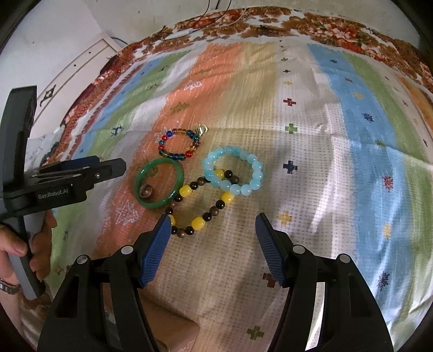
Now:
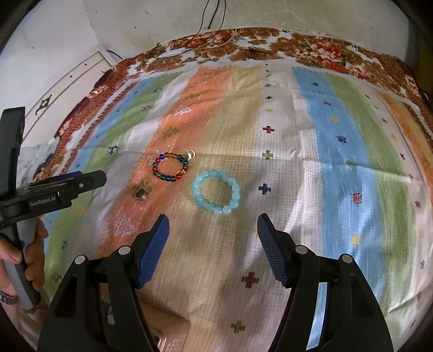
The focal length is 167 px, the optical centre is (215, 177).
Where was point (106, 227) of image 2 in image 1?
[107, 215]
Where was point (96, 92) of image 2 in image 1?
[102, 78]
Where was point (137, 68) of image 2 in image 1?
[143, 51]
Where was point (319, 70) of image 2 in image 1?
[336, 48]
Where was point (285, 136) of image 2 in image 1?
[308, 110]
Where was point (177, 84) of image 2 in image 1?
[186, 61]
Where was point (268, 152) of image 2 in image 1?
[291, 125]
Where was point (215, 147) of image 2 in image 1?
[230, 120]
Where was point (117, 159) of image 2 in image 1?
[120, 140]
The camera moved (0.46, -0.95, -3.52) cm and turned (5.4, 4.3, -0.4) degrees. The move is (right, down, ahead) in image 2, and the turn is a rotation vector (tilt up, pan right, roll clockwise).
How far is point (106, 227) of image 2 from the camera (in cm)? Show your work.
In image 1: (107, 215)
Lens distortion: too large to triangulate
Depth ≈ 21.8 cm
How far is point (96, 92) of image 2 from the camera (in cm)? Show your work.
In image 1: (102, 78)
Lens distortion: too large to triangulate
Depth ≈ 64.5 cm
